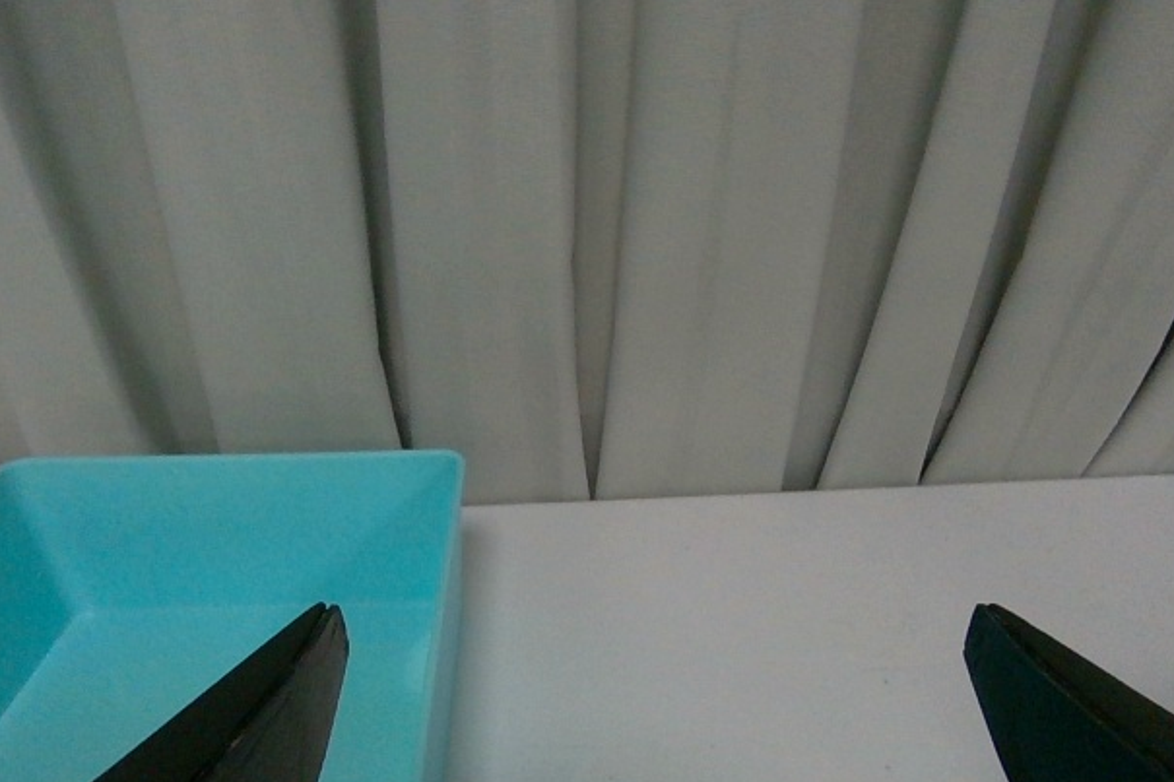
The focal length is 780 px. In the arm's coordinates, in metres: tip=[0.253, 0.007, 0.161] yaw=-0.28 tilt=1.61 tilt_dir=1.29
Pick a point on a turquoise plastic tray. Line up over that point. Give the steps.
Turquoise plastic tray: pixel (119, 579)
Where the gripper would land: below the image
Error right in the image ≈ -0.264 m
Error up in the image ≈ 0.277 m
Image right, in the arm's axes = (cos(yaw), sin(yaw)) = (cos(-0.28), sin(-0.28)) = (0.961, -0.276)
Image up, in the arm's axes = (-sin(yaw), cos(yaw)) = (0.276, 0.961)
Move = error right × image right + error up × image up = -0.264 × (0.961, -0.276) + 0.277 × (0.276, 0.961) = (-0.177, 0.339) m
Goal = tip + move = (0.253, 0.007) + (-0.177, 0.339) = (0.076, 0.346) m
Distance to move = √((-0.177)² + 0.339²) = 0.382 m
Lined up before moving (within 0.02 m)? 0.382 ≥ 0.02, so no
